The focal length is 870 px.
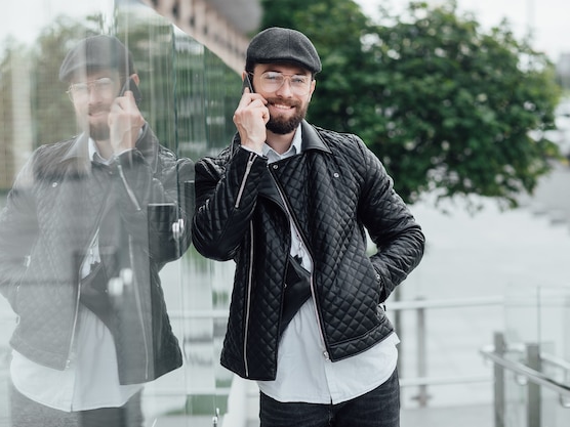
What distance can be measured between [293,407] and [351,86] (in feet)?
15.8

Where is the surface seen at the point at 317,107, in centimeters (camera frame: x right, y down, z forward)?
(26, -86, 700)

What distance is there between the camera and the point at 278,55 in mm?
2281

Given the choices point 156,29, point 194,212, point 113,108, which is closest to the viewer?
point 113,108

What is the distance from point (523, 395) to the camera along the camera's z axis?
4986mm

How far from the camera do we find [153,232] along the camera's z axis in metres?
2.01

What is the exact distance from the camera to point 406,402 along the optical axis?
289 inches

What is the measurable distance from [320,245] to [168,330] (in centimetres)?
45

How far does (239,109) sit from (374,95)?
488cm

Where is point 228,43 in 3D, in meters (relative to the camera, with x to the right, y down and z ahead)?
(-2.37, -7.09, 36.37)

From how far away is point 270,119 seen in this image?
7.66 ft

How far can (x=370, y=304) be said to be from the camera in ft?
7.58

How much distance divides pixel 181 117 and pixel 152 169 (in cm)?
51

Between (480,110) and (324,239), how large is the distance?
4.79 metres

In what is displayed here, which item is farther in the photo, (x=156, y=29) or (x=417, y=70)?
(x=417, y=70)

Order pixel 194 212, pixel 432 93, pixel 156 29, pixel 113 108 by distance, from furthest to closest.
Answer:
pixel 432 93, pixel 194 212, pixel 156 29, pixel 113 108

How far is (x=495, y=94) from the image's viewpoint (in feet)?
22.8

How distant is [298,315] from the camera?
2.33 meters

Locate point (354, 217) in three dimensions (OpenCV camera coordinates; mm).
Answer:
(187, 11, 2356)

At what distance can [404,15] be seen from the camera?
23.5ft

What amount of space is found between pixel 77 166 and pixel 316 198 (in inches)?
34.6

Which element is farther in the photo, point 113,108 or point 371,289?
point 371,289

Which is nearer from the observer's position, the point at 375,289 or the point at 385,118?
the point at 375,289
